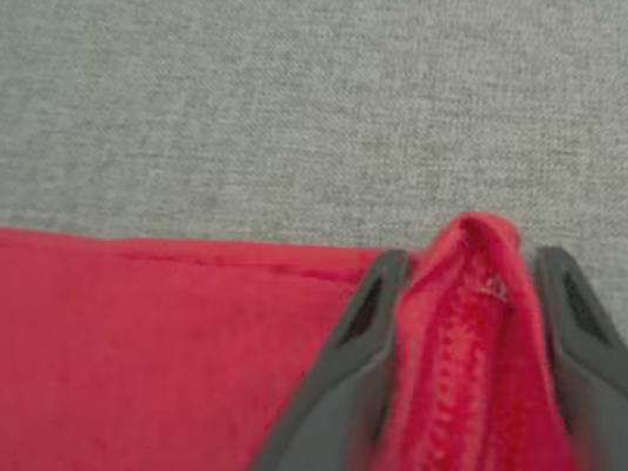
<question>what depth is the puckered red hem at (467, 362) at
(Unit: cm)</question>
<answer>9.5 cm</answer>
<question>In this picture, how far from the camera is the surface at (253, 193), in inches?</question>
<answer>4.5 in</answer>
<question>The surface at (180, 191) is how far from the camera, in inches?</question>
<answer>4.7 in</answer>
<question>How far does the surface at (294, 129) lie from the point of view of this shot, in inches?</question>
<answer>4.7 in</answer>
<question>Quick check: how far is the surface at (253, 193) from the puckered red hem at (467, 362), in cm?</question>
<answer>5.1 cm</answer>
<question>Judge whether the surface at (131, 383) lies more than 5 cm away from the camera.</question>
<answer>yes</answer>
